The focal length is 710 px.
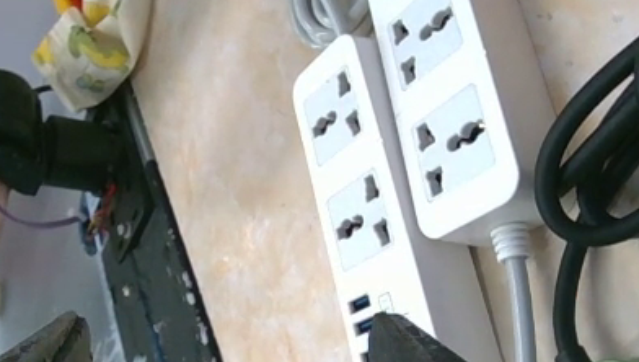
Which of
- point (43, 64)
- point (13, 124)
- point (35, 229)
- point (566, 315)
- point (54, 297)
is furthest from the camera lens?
point (35, 229)

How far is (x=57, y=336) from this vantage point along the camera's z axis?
4.74 inches

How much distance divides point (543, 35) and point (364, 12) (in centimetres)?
9.4

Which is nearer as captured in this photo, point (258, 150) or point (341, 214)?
point (341, 214)

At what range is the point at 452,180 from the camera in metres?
0.26

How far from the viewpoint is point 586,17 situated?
0.26 m

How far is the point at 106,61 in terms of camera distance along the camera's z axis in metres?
0.61

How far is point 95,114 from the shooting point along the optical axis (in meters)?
0.66

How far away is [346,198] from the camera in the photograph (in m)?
0.30

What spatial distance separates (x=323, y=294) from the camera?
36.3 cm

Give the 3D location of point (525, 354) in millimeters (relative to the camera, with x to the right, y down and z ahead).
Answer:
(70, 59, 243)

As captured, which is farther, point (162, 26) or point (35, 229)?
point (35, 229)

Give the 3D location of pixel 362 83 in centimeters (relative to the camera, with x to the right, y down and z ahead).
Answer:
(1.7, -4.0, 29.7)

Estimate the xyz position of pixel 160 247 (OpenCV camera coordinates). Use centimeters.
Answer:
(-12.3, 5.1, 53.3)

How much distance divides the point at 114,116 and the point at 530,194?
474mm

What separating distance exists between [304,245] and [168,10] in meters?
0.29

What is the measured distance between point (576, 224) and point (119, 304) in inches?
17.25

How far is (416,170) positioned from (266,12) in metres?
0.21

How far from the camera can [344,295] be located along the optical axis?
0.30 meters

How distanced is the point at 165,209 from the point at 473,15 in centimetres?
33.3

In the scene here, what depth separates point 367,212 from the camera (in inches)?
11.39

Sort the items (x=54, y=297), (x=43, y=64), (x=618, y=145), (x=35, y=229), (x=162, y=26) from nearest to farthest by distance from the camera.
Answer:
(x=618, y=145), (x=162, y=26), (x=43, y=64), (x=54, y=297), (x=35, y=229)

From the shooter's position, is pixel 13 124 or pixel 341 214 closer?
pixel 341 214
